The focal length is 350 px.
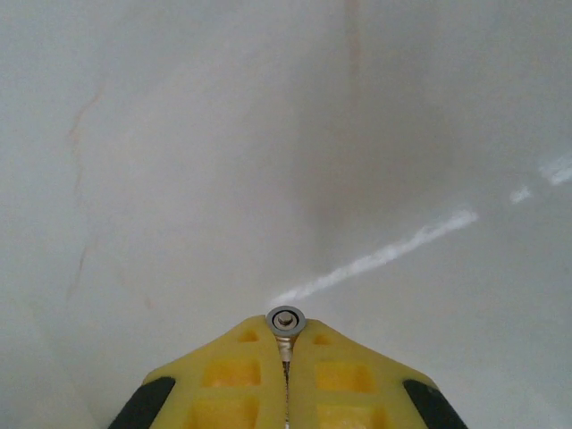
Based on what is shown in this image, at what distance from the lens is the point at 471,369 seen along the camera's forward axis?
0.131 metres

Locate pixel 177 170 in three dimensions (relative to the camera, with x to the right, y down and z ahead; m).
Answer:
(-0.037, -0.015, 0.123)

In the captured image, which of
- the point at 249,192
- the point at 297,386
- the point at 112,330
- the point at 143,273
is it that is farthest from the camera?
the point at 112,330

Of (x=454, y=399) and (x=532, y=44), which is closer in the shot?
(x=532, y=44)

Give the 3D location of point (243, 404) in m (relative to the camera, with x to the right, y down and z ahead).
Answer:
(-0.007, 0.031, 0.058)

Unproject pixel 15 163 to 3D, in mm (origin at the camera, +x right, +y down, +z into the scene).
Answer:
(-106, -20, 137)

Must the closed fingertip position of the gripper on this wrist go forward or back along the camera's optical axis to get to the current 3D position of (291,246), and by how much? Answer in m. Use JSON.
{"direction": "forward", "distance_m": 0.031}

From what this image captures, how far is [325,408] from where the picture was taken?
56 millimetres

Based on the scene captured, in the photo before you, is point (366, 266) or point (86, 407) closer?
point (366, 266)

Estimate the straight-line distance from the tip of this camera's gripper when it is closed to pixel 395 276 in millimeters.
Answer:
48

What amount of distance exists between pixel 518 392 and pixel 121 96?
0.178m

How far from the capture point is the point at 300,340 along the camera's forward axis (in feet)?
0.259

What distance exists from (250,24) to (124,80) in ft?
0.151

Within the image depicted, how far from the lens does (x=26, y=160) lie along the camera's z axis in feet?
0.445

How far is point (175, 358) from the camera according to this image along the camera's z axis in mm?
167

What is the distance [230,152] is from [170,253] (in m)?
0.051

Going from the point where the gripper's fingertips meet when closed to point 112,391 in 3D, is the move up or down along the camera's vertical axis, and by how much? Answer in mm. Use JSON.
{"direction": "down", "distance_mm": 64}

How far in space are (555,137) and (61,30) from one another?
5.86 inches

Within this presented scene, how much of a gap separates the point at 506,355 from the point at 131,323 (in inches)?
6.12

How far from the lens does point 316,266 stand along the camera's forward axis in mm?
127

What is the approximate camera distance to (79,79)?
0.380 feet

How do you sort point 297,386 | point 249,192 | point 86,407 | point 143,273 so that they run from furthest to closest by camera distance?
point 86,407
point 143,273
point 249,192
point 297,386

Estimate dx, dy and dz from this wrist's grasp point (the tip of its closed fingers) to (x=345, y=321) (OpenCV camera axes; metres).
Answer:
(0.022, 0.007, 0.041)

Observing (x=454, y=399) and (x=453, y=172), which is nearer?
(x=453, y=172)

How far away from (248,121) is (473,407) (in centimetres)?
14.0

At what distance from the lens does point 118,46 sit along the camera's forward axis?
0.355ft

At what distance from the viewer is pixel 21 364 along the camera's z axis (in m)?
0.199
